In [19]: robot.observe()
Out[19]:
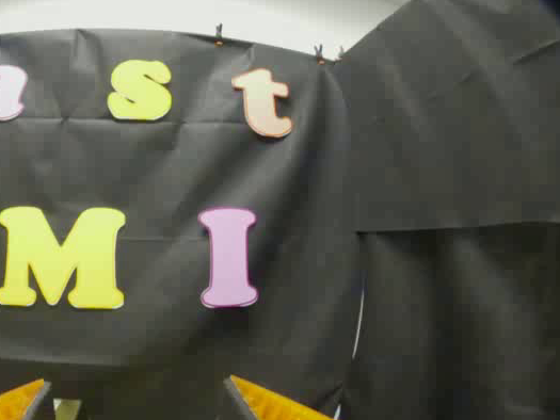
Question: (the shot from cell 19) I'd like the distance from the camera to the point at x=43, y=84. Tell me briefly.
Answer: It's about 79.9 cm away.

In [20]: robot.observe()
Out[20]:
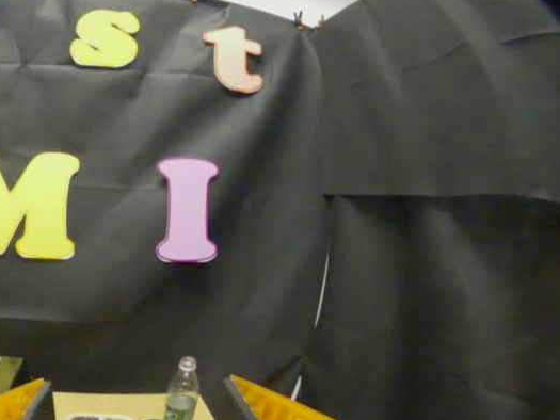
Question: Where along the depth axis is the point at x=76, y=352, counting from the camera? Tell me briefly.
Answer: Estimated at 67.6 cm.

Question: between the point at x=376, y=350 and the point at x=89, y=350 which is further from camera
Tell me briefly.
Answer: The more distant is the point at x=376, y=350.

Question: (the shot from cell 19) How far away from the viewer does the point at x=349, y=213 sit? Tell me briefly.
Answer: The camera is 112.4 cm from the point at x=349, y=213.

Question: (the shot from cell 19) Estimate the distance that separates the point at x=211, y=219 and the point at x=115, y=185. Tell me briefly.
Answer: Approximately 28.8 cm.

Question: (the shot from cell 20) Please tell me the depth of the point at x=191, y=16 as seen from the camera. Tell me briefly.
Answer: 96.3 cm.

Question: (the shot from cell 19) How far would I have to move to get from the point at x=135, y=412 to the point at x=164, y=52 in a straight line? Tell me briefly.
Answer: I get 129.4 cm.

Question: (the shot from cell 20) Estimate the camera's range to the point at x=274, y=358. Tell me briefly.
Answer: Estimated at 98.7 cm.

